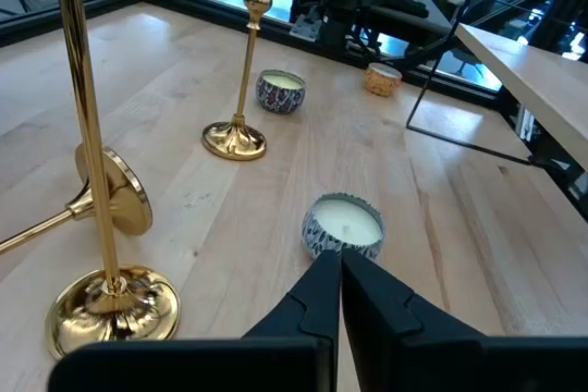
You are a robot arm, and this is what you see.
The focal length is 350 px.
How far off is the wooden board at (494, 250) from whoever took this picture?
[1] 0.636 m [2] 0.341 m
2
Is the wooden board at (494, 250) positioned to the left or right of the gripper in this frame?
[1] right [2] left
1
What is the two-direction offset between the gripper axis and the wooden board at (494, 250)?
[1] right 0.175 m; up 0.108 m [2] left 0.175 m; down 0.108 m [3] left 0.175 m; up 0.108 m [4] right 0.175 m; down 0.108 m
4
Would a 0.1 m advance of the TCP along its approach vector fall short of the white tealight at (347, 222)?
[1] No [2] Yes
2
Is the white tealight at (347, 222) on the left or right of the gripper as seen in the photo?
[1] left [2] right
2
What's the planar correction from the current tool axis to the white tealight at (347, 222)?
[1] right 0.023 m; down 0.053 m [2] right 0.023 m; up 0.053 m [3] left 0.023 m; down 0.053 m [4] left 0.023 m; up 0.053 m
1
